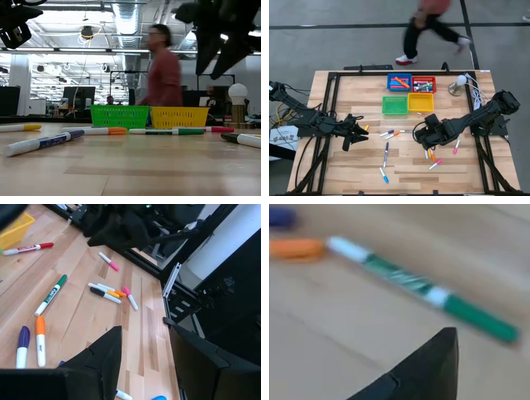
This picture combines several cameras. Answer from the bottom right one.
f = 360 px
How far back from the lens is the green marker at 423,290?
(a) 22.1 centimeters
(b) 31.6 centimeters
(a) 22.1 centimeters
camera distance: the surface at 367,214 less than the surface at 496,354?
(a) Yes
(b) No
(b) No
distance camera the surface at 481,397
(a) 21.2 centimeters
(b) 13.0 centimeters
(a) 21.2 centimeters
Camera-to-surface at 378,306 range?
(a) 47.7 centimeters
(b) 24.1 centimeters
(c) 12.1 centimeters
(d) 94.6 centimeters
(b) 24.1 centimeters
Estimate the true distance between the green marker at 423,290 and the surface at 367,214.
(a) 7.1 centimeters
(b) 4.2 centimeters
(a) 7.1 centimeters
